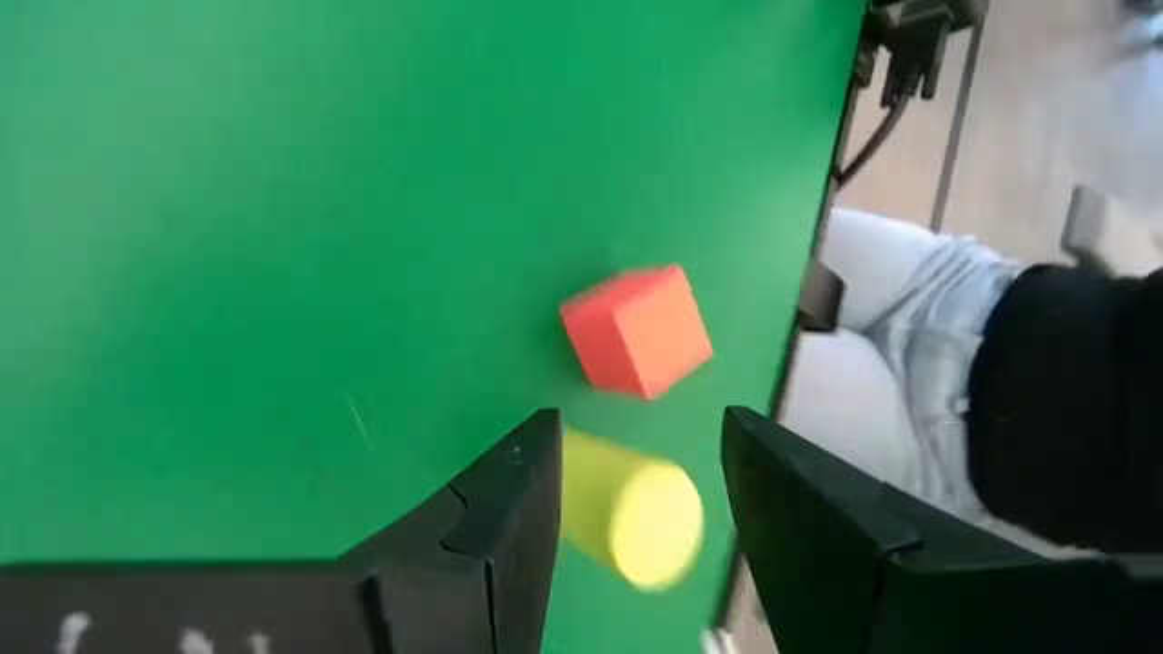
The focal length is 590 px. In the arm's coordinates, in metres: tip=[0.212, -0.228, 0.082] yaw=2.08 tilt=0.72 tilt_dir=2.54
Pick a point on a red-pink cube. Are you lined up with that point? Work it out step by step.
Red-pink cube: pixel (636, 331)
Going straight down, the gripper lands at: (451, 385)
Error right in the image ~ 0.043 m
Error up in the image ~ 0.016 m
Image right, in the arm's axes = (cos(yaw), sin(yaw)) = (cos(2.08), sin(2.08)) = (-0.487, 0.873)
Image up, in the arm's axes = (-sin(yaw), cos(yaw)) = (-0.873, -0.487)
Move = error right * image right + error up * image up = 0.043 * (-0.487, 0.873) + 0.016 * (-0.873, -0.487) = (-0.035, 0.030) m
New position = tip + move = (0.212, -0.228) + (-0.035, 0.030) = (0.177, -0.198) m
Length of the move = sqrt((-0.035)**2 + 0.030**2) = 0.046 m
Lined up (within 0.02 m)? 0.046 >= 0.02, so no
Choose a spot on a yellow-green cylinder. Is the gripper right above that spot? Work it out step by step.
Yellow-green cylinder: pixel (627, 515)
Going straight down, the gripper lands at: (451, 385)
Error right in the image ~ 0.015 m
Error up in the image ~ -0.024 m
Image right, in the arm's axes = (cos(yaw), sin(yaw)) = (cos(2.08), sin(2.08)) = (-0.487, 0.873)
Image up, in the arm's axes = (-sin(yaw), cos(yaw)) = (-0.873, -0.487)
Move = error right * image right + error up * image up = 0.015 * (-0.487, 0.873) + (-0.024) * (-0.873, -0.487) = (0.014, 0.025) m
New position = tip + move = (0.212, -0.228) + (0.014, 0.025) = (0.226, -0.203) m
Length of the move = sqrt(0.014**2 + 0.025**2) = 0.029 m
Lined up (within 0.02 m)? 0.029 >= 0.02, so no
